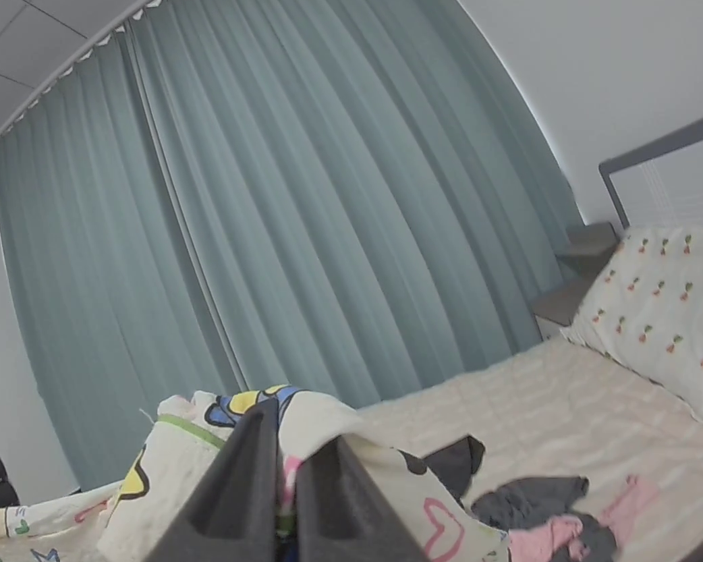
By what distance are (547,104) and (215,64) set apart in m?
1.58

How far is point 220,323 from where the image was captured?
1607 mm

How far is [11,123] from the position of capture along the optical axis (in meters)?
1.70

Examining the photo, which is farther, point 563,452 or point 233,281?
point 233,281

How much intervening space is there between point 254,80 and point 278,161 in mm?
455

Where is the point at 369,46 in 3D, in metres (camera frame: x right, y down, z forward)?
(0.125, -1.069, 1.414)

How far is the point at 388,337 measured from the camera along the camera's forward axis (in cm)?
153.2

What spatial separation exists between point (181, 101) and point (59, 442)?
2453mm

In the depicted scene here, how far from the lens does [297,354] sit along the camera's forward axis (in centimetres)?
158.5

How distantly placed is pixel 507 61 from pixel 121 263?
7.120ft

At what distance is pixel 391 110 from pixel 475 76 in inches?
16.52

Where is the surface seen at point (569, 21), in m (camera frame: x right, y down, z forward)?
(0.699, -0.722, 0.809)

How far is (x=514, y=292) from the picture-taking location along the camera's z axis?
4.908ft

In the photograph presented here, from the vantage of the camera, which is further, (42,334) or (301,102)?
(42,334)

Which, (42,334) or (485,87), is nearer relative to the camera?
(485,87)

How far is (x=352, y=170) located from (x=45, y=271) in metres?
2.06

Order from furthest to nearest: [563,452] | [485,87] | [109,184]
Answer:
[109,184], [485,87], [563,452]

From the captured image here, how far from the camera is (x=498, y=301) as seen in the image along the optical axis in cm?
150.6

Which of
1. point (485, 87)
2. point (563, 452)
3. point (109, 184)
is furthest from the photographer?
point (109, 184)

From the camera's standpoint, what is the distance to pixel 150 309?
1.65 meters

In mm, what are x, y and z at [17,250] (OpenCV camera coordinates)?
(-2337, -125, 1765)

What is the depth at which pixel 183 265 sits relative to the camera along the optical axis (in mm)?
1607

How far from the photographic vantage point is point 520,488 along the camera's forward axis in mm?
569
